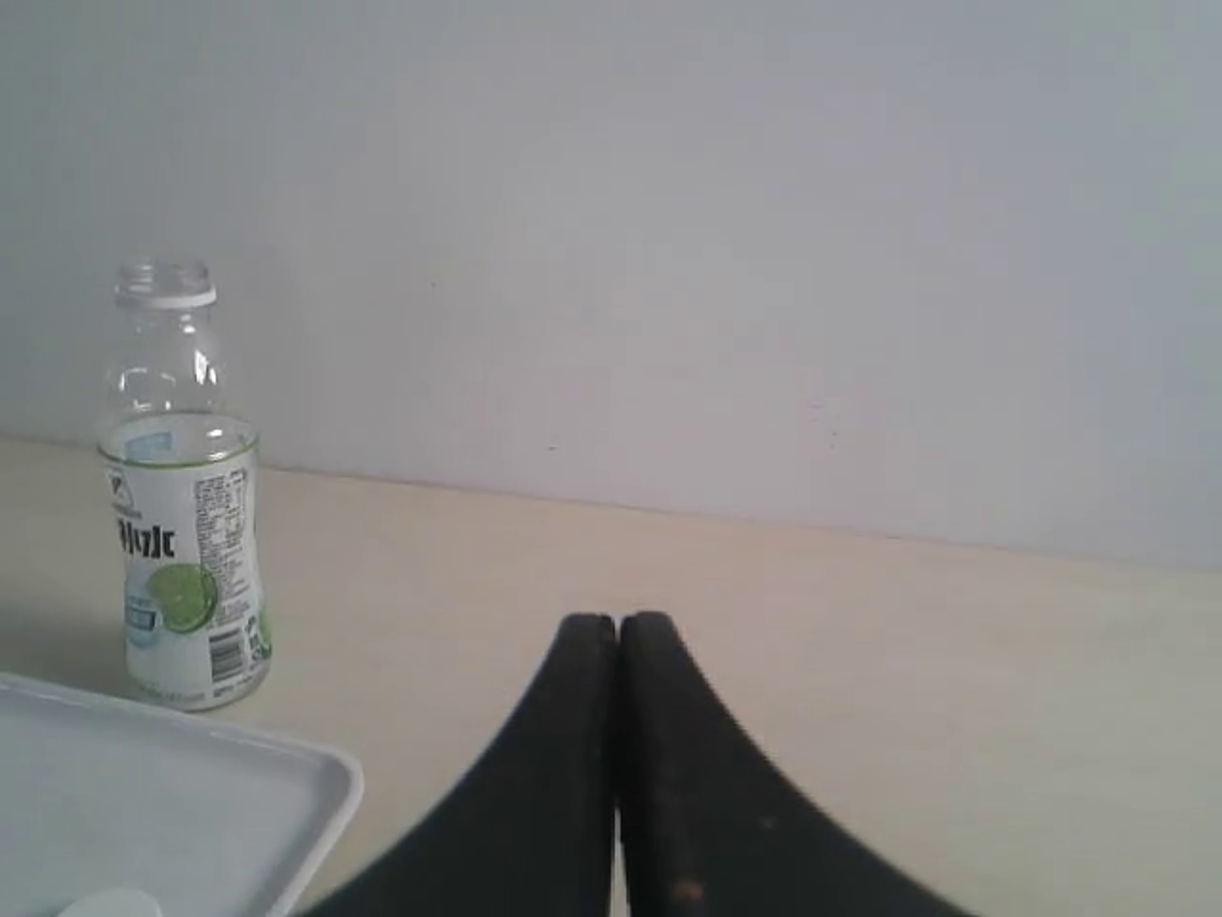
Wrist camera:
- how long the bottle in real life
- 22.0 centimeters
- depth of the bottle
- 43.6 centimeters
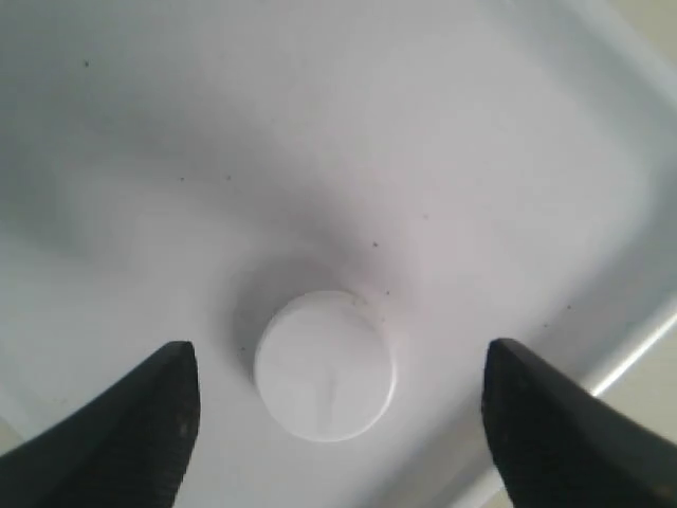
- depth of the bottle cap
- 15.5 centimeters
